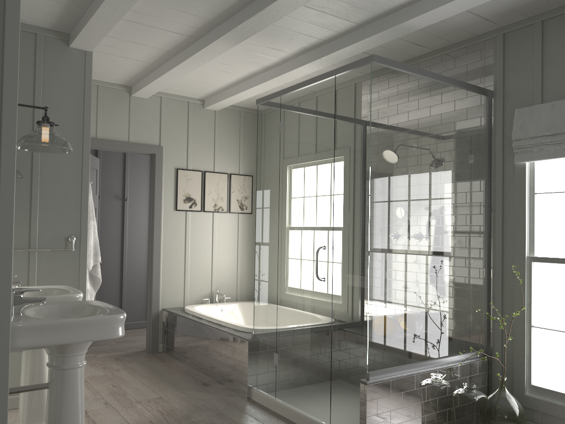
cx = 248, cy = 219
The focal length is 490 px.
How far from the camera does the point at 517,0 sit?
10.00 ft

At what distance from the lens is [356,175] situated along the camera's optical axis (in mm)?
2955

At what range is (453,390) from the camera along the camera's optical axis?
320cm

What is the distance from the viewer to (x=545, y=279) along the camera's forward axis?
317cm

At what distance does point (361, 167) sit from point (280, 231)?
0.89 meters

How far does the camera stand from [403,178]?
302 centimetres

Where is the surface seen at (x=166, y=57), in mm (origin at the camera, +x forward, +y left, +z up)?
(4196, 704, 1393)

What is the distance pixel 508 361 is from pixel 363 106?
6.65 ft

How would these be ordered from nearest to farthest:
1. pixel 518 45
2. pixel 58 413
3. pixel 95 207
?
pixel 58 413 < pixel 518 45 < pixel 95 207

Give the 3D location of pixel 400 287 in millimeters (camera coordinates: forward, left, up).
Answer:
(2998, -937, -416)

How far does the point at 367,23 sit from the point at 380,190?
1316mm

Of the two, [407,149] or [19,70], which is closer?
[407,149]

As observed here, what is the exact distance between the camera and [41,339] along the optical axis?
2.11 metres

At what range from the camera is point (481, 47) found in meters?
3.58

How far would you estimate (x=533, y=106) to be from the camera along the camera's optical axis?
10.6 ft

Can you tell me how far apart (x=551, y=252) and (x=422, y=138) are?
113cm

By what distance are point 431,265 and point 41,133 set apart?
2.43m

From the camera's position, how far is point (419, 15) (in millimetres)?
3079

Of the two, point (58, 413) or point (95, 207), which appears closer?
point (58, 413)

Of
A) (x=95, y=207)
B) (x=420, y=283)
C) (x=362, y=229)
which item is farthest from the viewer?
(x=95, y=207)

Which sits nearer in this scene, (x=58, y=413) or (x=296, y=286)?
(x=58, y=413)

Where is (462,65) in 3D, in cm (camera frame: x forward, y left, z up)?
(371, -163, 117)

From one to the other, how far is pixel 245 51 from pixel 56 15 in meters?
1.44
